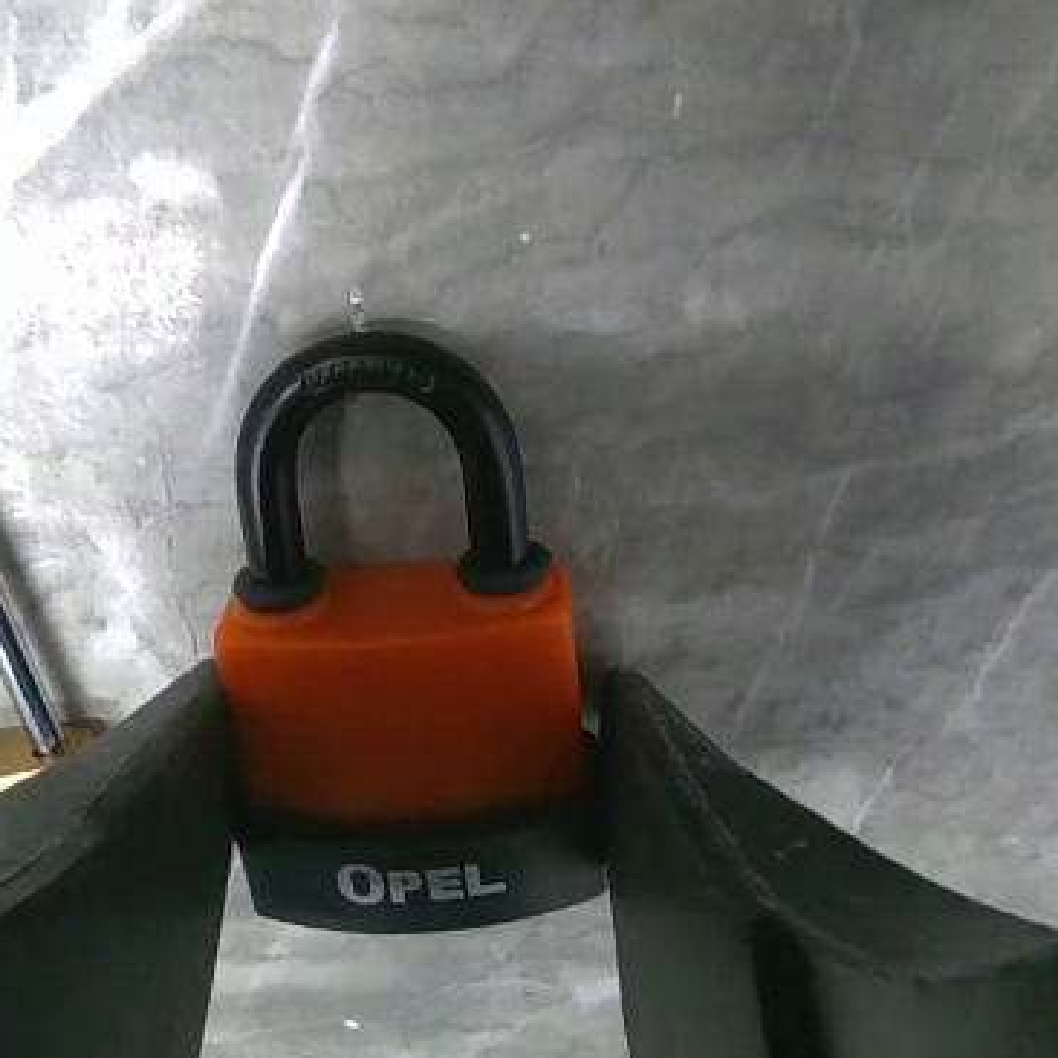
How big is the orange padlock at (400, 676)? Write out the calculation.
Physical span: about 7.3 cm
Edge pixels: (361, 333), (429, 930)
Span in the image = sqrt((429 - 361)^2 + (930 - 333)^2) = 601 px
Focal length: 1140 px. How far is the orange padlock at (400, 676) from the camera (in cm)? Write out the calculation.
Distance from the camera = focal length * physical span / span in the image = 1140 * 7.3 / 601 = 13.8 cm
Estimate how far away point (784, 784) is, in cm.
16.0
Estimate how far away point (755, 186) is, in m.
0.12
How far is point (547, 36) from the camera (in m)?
0.11
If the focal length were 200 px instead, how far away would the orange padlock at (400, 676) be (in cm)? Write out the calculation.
Distance from the camera = focal length * physical span / span in the image = 200 * 7.3 / 601 = 2.4 cm
